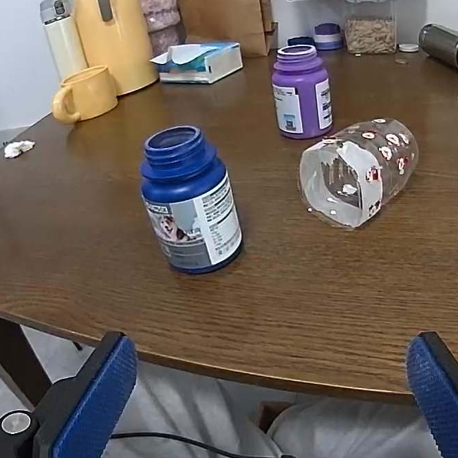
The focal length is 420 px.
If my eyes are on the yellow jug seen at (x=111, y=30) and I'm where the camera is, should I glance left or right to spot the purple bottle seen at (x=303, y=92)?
right

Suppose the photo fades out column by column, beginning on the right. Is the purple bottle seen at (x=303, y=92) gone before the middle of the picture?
yes

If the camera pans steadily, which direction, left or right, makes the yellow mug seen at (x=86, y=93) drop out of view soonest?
right

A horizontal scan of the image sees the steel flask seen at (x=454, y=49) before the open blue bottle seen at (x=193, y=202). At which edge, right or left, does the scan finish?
left

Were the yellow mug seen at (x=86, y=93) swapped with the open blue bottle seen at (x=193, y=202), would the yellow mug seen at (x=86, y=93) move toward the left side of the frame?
no

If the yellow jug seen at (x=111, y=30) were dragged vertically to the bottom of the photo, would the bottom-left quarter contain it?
yes

